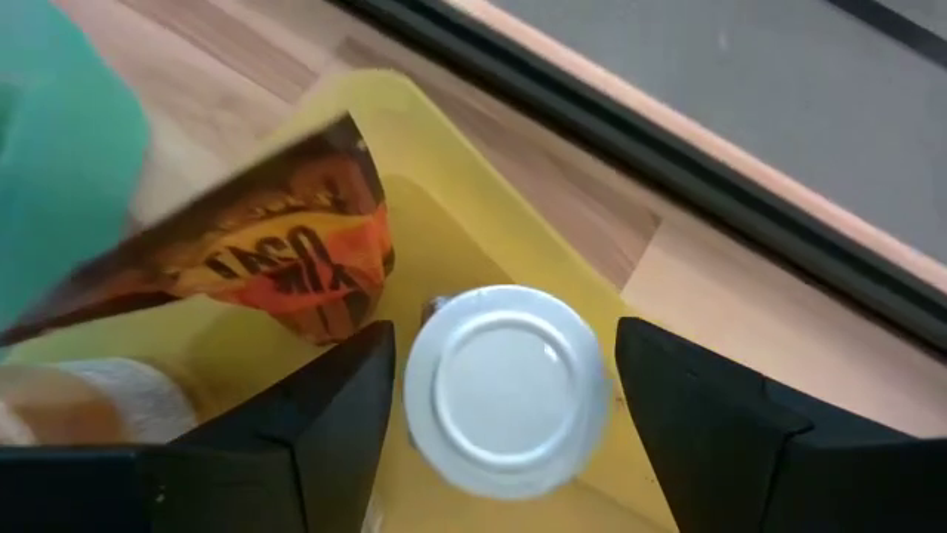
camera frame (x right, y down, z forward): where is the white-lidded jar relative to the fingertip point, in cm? (-0.3, 0.8, -0.6)
